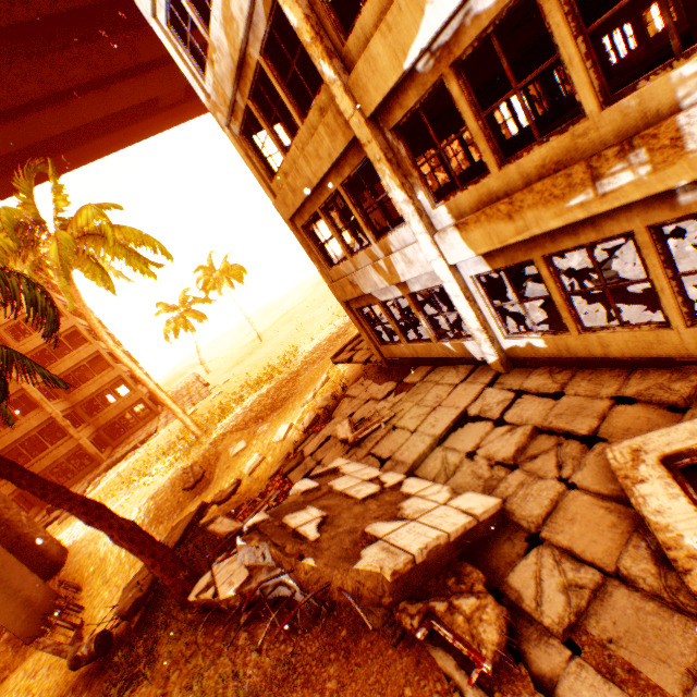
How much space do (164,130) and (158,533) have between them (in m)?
23.5

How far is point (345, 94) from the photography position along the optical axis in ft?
19.9

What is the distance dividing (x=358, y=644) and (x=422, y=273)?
21.1 ft

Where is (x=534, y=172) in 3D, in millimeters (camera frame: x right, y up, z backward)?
(2560, 2425, -4805)

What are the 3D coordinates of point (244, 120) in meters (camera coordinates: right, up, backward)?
(-2.78, 6.10, -9.32)

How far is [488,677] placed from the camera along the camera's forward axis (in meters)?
3.34

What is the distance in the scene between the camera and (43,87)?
575 inches

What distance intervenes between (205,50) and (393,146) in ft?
63.6

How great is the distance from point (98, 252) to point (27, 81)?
265 inches

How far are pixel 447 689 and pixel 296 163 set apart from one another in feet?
32.2

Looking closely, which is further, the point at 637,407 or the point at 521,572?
the point at 637,407

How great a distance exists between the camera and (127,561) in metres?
13.9

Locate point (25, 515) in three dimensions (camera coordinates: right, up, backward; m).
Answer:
(-14.82, -7.68, -16.00)

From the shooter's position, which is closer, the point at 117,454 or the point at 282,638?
the point at 282,638

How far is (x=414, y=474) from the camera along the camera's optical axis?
6.54 meters

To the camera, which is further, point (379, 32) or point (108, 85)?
point (108, 85)

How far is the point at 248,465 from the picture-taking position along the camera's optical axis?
14.2 meters

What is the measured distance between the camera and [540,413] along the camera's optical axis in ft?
19.6

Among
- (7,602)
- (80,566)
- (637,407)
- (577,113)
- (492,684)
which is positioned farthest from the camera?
(80,566)

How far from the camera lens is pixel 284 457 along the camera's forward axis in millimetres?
12398

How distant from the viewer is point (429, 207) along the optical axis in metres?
6.52

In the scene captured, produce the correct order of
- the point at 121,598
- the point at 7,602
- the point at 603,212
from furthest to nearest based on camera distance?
the point at 7,602, the point at 121,598, the point at 603,212

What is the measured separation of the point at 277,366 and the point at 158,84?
1708cm
